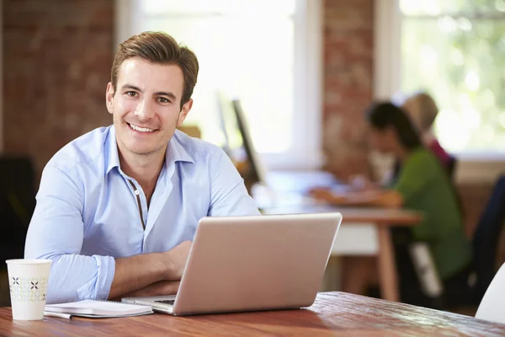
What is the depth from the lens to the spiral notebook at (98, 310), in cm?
279.1
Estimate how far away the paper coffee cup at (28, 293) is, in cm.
267.5
